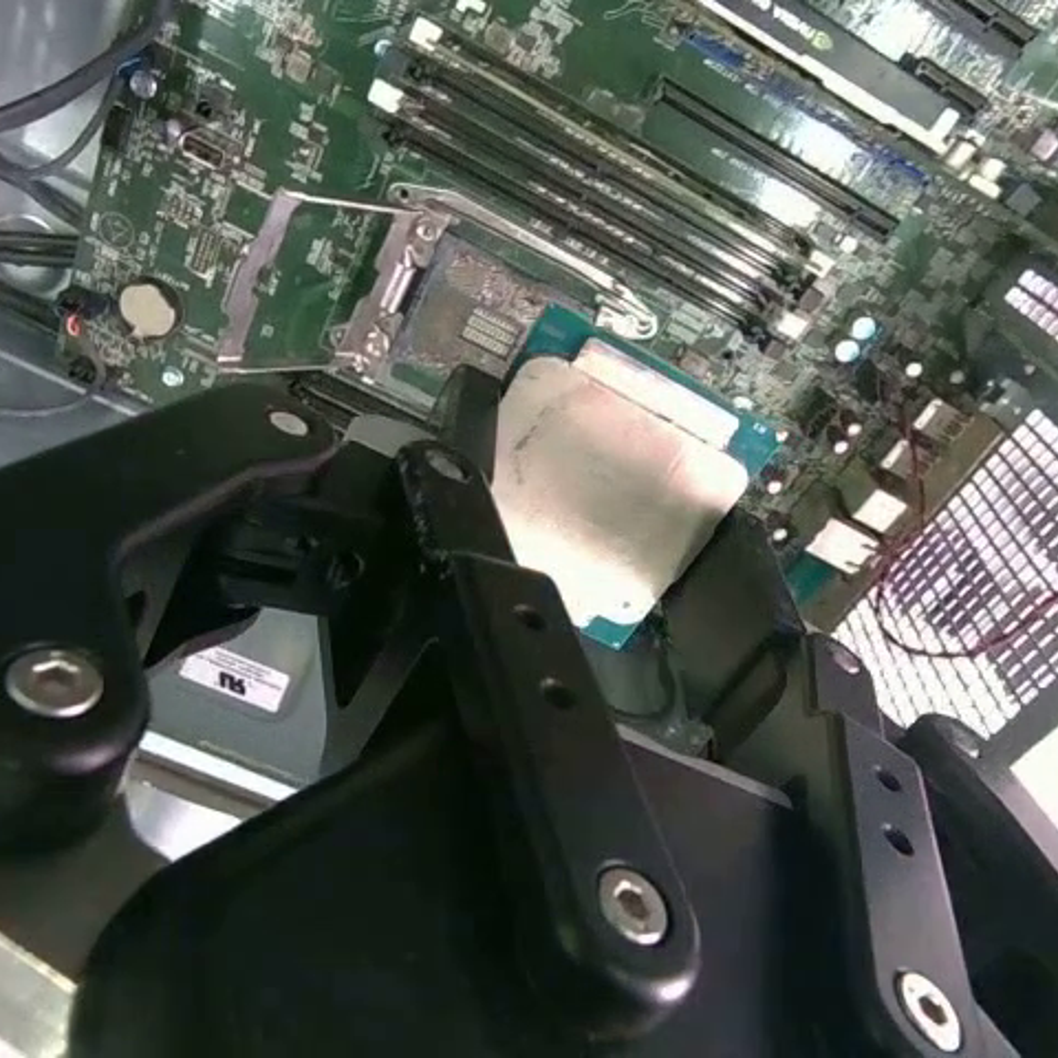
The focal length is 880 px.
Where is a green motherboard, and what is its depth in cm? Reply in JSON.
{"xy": [591, 155], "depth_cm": 28.1}
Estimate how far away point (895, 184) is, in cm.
28.3
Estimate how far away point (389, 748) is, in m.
0.079
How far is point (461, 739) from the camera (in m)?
0.081
